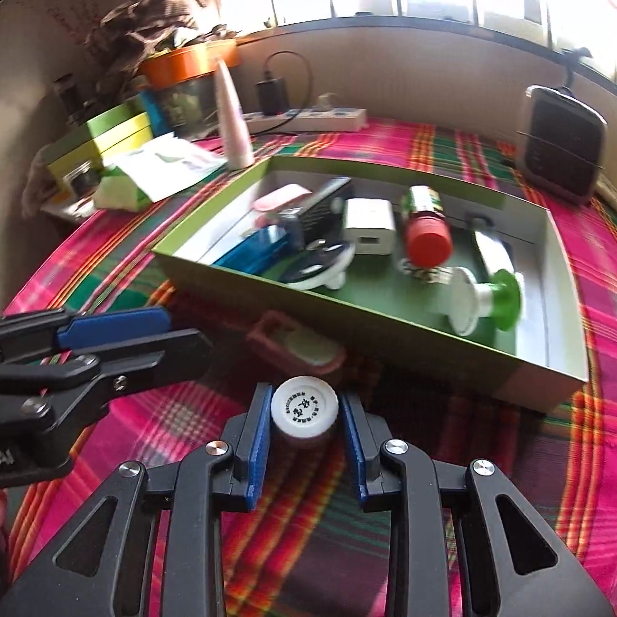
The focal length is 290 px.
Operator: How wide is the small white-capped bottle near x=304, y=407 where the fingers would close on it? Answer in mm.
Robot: To fit around the small white-capped bottle near x=304, y=407, the fingers should spread 27 mm.
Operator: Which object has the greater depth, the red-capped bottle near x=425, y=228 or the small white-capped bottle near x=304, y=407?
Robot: Between the red-capped bottle near x=425, y=228 and the small white-capped bottle near x=304, y=407, the object deeper in the scene is the red-capped bottle.
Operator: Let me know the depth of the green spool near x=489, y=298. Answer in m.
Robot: The z-distance from the camera to the green spool near x=489, y=298 is 0.121 m.
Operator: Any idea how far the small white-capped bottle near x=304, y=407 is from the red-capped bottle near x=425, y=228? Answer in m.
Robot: Between the small white-capped bottle near x=304, y=407 and the red-capped bottle near x=425, y=228, the distance is 0.119 m.
